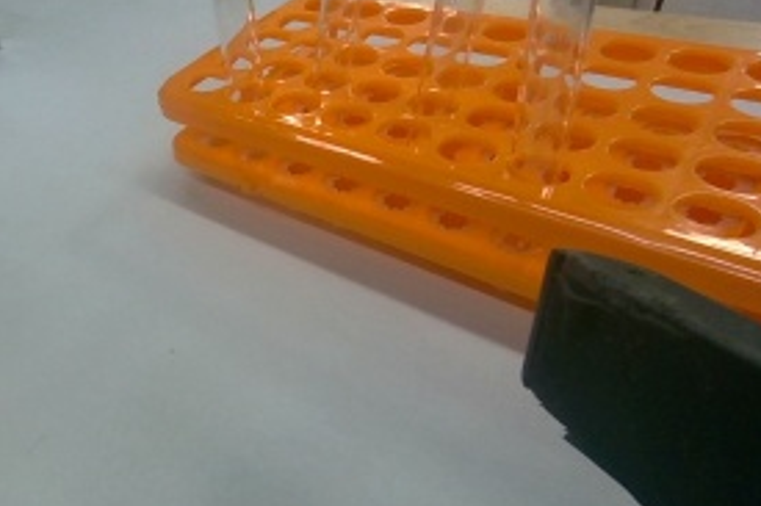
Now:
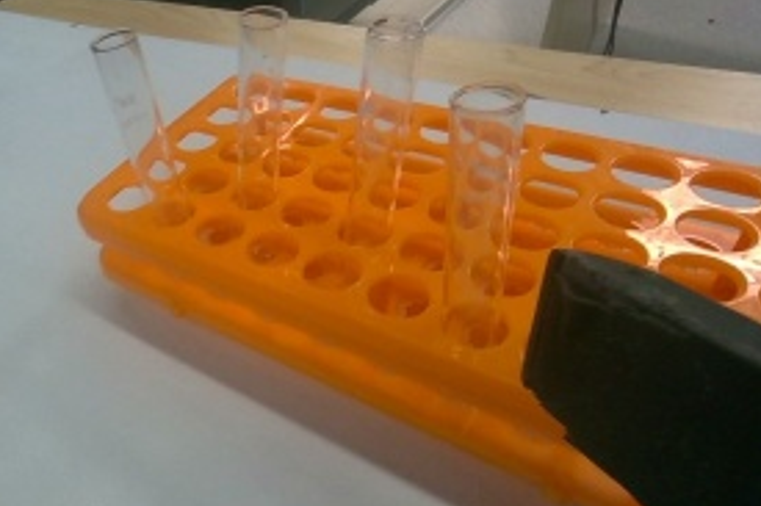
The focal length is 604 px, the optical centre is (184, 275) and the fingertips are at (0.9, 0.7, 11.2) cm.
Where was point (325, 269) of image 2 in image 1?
[395, 132]
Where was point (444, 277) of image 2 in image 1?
[511, 136]
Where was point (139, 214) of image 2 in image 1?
[220, 93]
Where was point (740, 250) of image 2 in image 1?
out of view
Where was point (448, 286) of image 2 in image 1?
[516, 142]
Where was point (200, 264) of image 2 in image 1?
[278, 130]
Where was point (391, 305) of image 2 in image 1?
[460, 154]
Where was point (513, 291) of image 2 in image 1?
[576, 146]
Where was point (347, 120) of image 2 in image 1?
[415, 27]
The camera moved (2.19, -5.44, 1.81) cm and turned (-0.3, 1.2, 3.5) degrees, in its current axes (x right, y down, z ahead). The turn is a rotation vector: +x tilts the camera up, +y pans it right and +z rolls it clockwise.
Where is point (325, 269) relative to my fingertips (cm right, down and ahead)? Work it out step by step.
Same point in image 1: (395, 132)
Lens distortion: small
With the camera's turn undone = (395, 132) rotated by (0.3, -1.2, -3.5) degrees = (372, 117)
Parallax in y = 117 - 269 = -152 px
Pixels from centre = 117 - 275 = -158 px
Depth = (focal length * move down - pixels from centre * move ahead) / parallax = (604 * (-5.44) - (-158) * 1.81) / (-152) = (-3285.76 - (-285.98)) / (-152) = -2999.78 / (-152) = 19.7 cm
Right of the camera = (x - centre x) * depth / focal length = (325 - 184) * 19.7 / 604 = 4.6 cm
Down from the camera = (y - centre y) * depth / focal length = (269 - 275) * 19.7 / 604 = -0.2 cm
Offset = (right, down, depth) - fingertips = (4.6, -0.2, 19.7) - (0.9, 0.7, 11.2) = (3.7, -0.9, 8.5) cm
Would closing now pinch that exact spot? no
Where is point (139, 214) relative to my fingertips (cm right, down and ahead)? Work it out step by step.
Same point in image 1: (220, 93)
Lens distortion: small
With the camera's turn undone = (220, 93) rotated by (0.3, -1.2, -3.5) degrees = (196, 88)
Parallax in y = 88 - 214 = -126 px
Pixels from centre = 88 - 275 = -187 px
Depth = (focal length * move down - pixels from centre * move ahead) / parallax = (604 * (-5.44) - (-187) * 1.81) / (-126) = (-3285.76 - (-338.47)) / (-126) = -2947.29 / (-126) = 23.4 cm
Right of the camera = (x - centre x) * depth / focal length = (139 - 184) * 23.4 / 604 = -1.7 cm
Down from the camera = (y - centre y) * depth / focal length = (214 - 275) * 23.4 / 604 = -2.4 cm
Offset = (right, down, depth) - fingertips = (-1.7, -2.4, 23.4) - (0.9, 0.7, 11.2) = (-2.6, -3.1, 12.2) cm
Would closing now pinch that exact spot? no
